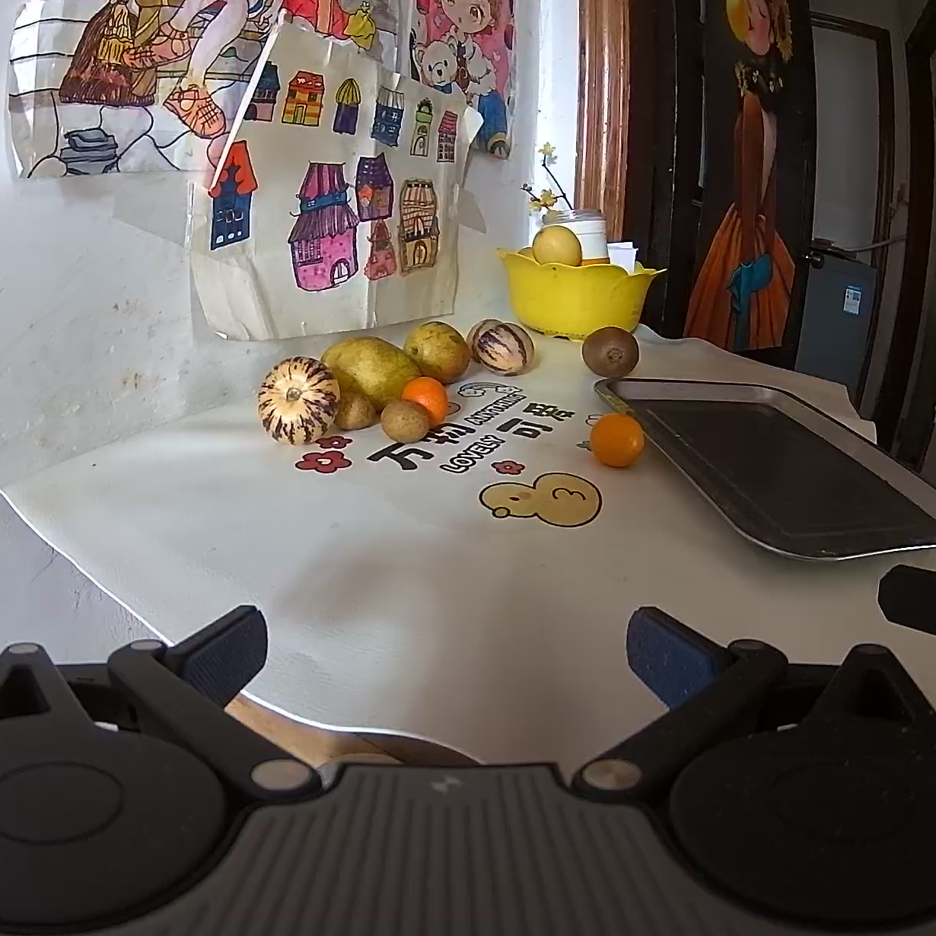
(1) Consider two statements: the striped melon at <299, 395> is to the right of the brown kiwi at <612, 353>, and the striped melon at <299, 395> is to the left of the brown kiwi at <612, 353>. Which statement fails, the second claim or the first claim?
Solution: the first claim
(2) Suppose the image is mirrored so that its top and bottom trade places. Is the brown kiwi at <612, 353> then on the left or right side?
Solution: right
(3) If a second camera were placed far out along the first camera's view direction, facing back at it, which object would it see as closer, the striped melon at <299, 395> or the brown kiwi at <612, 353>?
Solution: the brown kiwi
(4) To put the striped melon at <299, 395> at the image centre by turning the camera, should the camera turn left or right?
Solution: left
